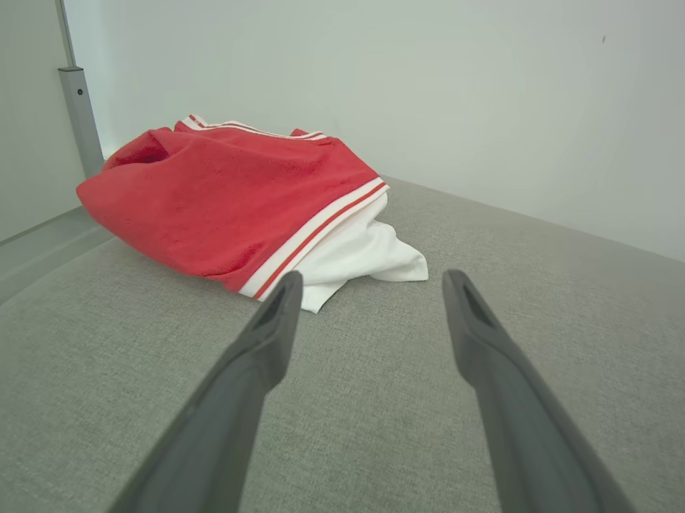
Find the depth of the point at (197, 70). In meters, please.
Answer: About 0.741 m
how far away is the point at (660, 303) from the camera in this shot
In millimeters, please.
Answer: About 293 mm
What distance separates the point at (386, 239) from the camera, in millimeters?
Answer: About 274 mm
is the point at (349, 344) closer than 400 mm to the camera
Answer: Yes
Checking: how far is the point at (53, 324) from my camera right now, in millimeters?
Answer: About 234 mm
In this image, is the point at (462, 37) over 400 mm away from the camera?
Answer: Yes
